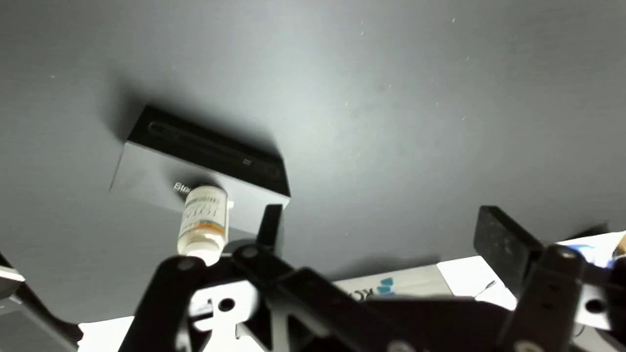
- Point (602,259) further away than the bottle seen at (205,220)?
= yes
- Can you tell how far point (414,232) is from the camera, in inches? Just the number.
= 27
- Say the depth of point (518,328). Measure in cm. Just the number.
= 7
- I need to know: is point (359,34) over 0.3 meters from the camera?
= yes
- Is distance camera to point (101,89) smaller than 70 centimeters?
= yes
